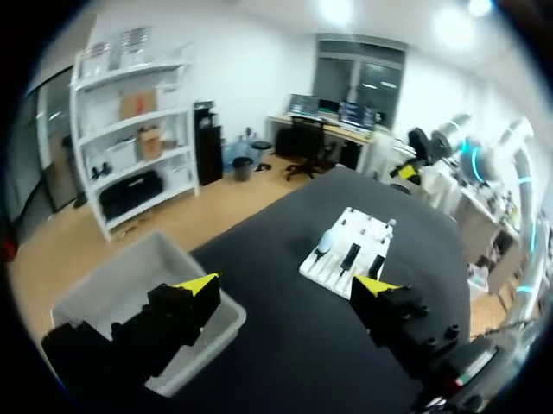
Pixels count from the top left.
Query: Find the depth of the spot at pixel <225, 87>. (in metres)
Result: 1.80 meters
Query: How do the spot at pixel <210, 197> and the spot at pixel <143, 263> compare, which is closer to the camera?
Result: the spot at pixel <143, 263>
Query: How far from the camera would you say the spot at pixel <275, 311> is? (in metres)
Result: 0.26 meters
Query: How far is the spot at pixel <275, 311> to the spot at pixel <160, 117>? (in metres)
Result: 2.11 meters
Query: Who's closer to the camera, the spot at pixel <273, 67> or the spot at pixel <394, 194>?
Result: the spot at pixel <394, 194>
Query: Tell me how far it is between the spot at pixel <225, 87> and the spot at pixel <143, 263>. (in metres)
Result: 2.29 meters
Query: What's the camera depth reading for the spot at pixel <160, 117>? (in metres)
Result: 1.42 meters
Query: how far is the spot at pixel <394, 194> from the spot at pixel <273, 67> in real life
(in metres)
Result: 2.59 meters
